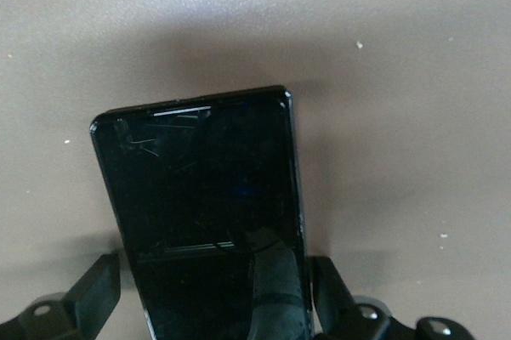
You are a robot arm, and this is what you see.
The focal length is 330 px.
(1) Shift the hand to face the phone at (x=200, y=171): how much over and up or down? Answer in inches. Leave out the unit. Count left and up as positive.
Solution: (0.1, 2.2)
